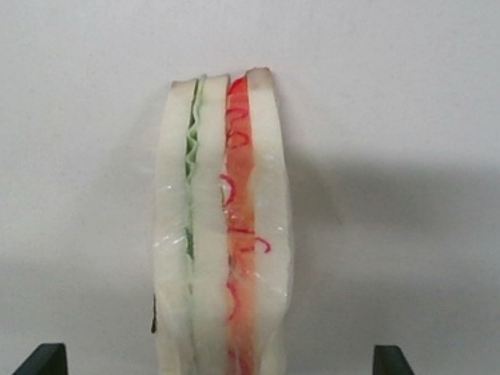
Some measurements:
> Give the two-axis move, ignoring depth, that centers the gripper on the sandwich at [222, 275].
left by 0.2 centimeters, up by 2.0 centimeters
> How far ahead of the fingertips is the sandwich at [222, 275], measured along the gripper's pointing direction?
1.7 centimeters
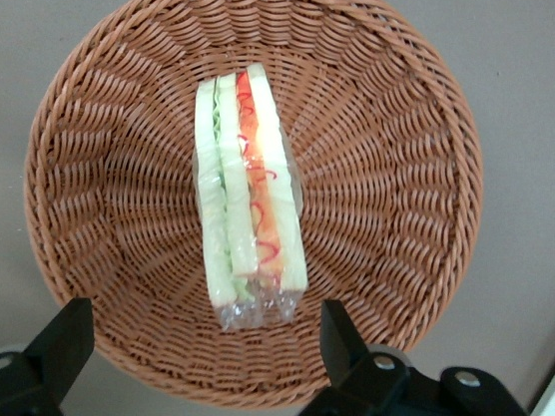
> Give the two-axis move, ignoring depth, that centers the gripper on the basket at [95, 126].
left by 8.5 centimeters, up by 7.3 centimeters
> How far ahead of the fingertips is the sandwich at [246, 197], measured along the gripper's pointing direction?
4.0 centimeters
